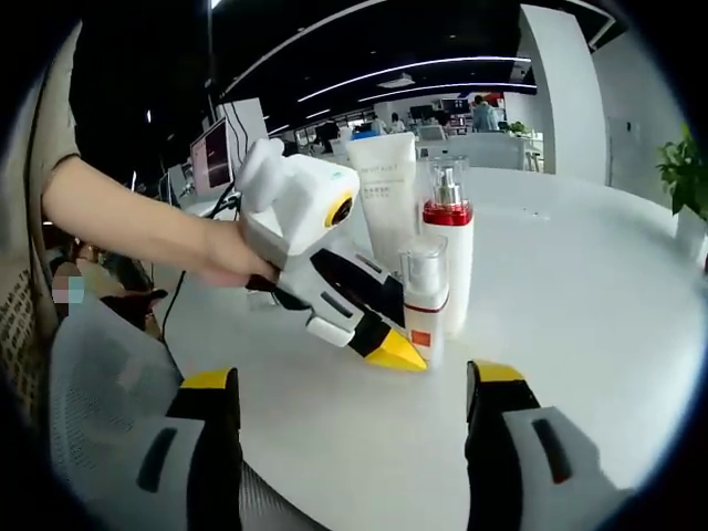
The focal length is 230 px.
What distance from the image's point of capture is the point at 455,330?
0.206m

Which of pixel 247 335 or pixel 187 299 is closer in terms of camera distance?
pixel 247 335

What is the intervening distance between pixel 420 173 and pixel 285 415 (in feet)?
0.765

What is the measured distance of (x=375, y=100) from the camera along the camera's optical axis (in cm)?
428.6

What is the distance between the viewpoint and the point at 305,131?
473.1cm

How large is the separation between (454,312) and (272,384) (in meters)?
0.190

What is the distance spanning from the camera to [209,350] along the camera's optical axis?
0.851 ft

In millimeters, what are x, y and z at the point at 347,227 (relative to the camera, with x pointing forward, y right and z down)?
(524, -11, -84)

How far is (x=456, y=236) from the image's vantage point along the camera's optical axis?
15.7 centimetres

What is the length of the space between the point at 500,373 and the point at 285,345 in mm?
227

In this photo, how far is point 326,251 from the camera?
19.0cm

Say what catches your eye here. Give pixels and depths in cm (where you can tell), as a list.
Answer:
- small bottle [424,293]: 13.8 cm
- white table [575,288]
- tube [387,205]: 18.5 cm
- red-banded pump bottle [453,260]: 16.8 cm

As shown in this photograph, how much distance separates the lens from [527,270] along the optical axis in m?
0.257

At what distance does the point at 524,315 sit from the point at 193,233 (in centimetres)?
32.8

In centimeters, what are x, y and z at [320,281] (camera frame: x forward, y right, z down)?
(16.7, -2.3, 1.3)

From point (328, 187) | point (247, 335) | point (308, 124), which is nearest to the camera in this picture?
point (328, 187)

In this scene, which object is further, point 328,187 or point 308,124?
point 308,124

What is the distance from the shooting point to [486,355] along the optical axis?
0.178 meters
